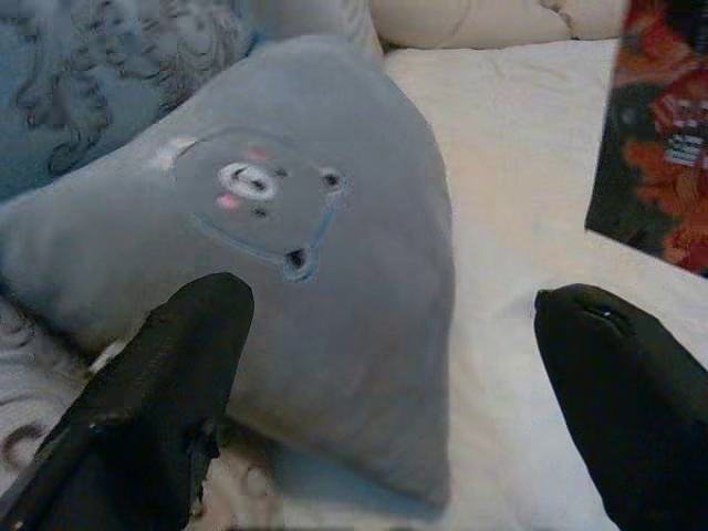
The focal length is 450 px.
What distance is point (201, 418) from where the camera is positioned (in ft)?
0.242

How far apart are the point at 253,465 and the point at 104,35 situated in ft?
0.783

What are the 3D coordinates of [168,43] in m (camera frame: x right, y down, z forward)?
(-0.117, -0.139, 0.276)

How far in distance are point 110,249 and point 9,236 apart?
3.8 centimetres

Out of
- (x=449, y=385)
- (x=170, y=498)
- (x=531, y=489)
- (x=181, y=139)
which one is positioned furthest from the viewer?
(x=449, y=385)

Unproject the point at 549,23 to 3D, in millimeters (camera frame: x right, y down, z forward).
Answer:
(454, -579, 1052)

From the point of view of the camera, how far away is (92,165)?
209mm

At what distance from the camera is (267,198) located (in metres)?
0.222

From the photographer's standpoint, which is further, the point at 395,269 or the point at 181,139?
the point at 395,269

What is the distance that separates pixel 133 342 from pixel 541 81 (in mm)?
968

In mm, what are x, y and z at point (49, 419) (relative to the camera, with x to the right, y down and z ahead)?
(-119, 58, 173)

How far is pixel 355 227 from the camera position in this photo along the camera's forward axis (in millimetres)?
248

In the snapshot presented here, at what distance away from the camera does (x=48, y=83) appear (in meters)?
0.201

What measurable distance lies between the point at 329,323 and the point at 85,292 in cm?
10.7

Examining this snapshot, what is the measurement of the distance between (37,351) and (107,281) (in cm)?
4.1

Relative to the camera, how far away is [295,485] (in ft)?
0.929

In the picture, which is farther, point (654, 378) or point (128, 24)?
point (128, 24)

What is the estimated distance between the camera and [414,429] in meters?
0.253

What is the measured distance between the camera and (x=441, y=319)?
26.9cm

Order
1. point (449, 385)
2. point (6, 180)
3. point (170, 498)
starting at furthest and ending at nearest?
point (449, 385), point (6, 180), point (170, 498)

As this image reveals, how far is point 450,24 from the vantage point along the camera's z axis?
1019 mm

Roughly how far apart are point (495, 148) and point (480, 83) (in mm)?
302

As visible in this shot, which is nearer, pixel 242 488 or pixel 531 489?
pixel 242 488
